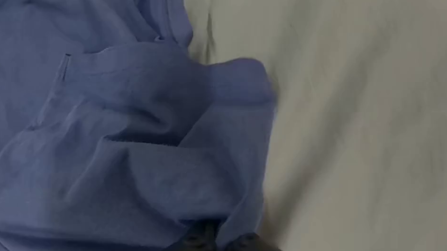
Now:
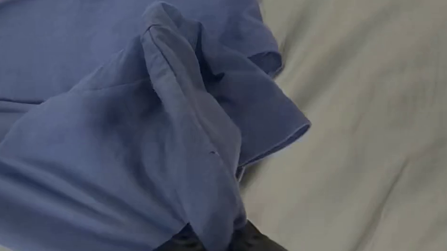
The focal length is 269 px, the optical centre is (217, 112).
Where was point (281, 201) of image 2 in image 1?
out of view
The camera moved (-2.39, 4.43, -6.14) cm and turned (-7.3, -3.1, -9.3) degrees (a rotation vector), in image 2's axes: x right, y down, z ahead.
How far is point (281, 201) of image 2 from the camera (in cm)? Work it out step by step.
In image 1: out of view, so can't triangulate
Depth ~ 18.1 cm
